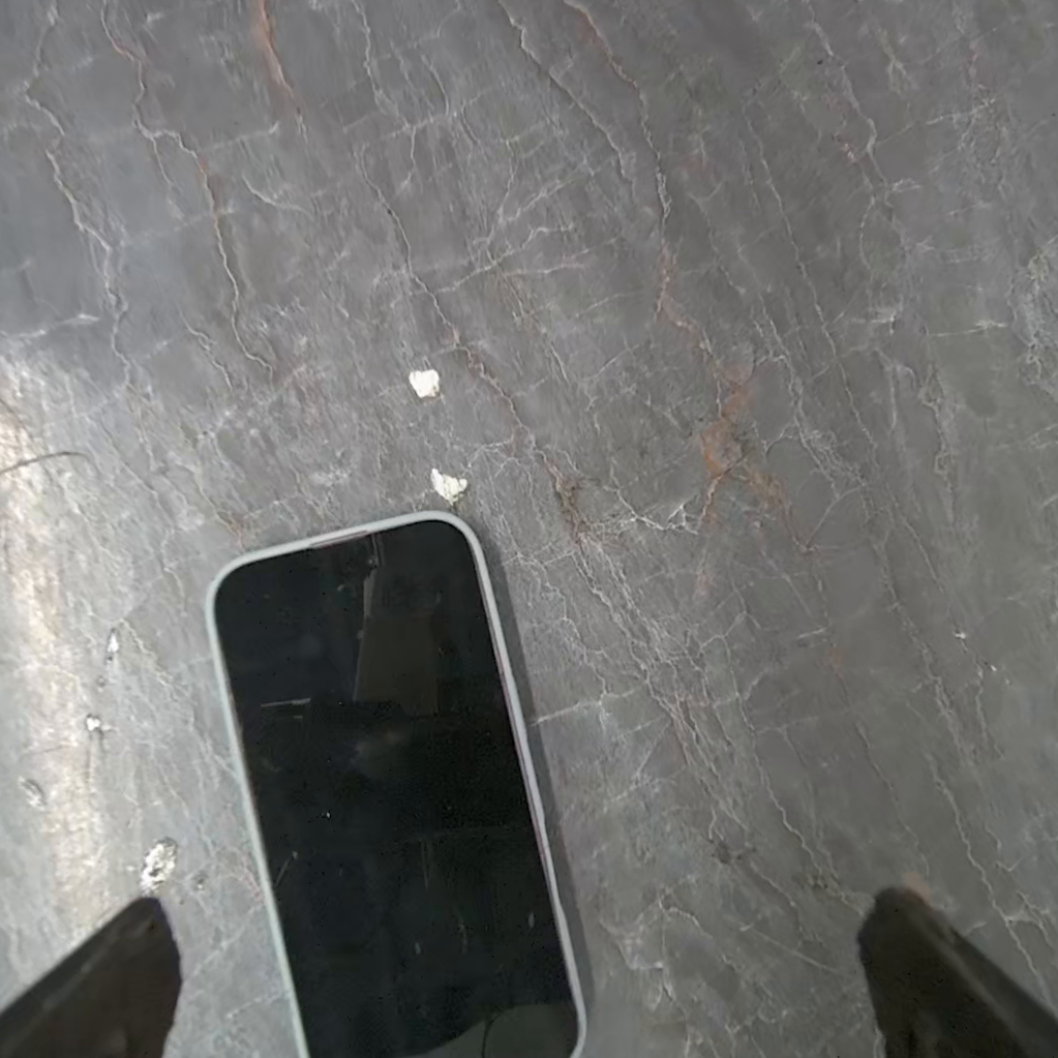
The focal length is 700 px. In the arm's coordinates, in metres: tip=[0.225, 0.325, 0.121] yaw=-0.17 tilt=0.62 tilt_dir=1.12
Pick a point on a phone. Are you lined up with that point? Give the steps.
Phone: pixel (420, 930)
Spot straight below the gripper: (440, 787)
Error right in the image ~ -0.005 m
Error up in the image ~ -0.035 m
Image right, in the arm's axes = (cos(yaw), sin(yaw)) = (cos(-0.17), sin(-0.17)) = (0.986, -0.169)
Image up, in the arm's axes = (-sin(yaw), cos(yaw)) = (0.169, 0.986)
Move = error right * image right + error up * image up = -0.005 * (0.986, -0.169) + (-0.035) * (0.169, 0.986) = (-0.011, -0.034) m
Goal = tip + move = (0.225, 0.325) + (-0.011, -0.034) = (0.214, 0.291) m
Length of the move = sqrt((-0.011)**2 + (-0.034)**2) = 0.036 m
Lined up (within 0.02 m)? 0.036 >= 0.02, so no
